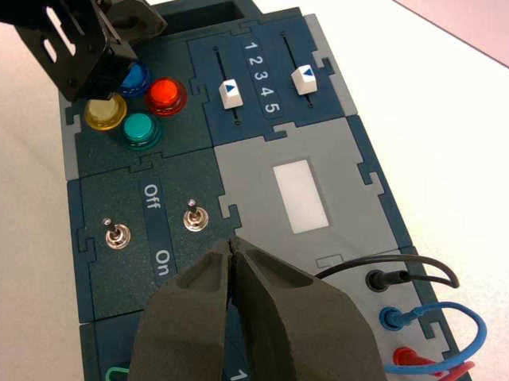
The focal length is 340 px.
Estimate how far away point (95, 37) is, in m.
0.18
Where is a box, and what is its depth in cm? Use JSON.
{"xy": [114, 286], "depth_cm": 22.0}
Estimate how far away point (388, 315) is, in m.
0.20
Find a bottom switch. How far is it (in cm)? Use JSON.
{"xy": [115, 235], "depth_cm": 23.0}
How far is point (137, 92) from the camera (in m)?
0.27
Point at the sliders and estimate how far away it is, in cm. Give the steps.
Pixel: (230, 93)
Edges: (226, 80), (234, 107)
Apparent span = sqrt((234 - 226)^2 + (107 - 80)^2) = 28 px
True span: about 2.1 cm
Depth = focal length * true span / apparent span = 340 * 2.1 / 28 = 25.5 cm
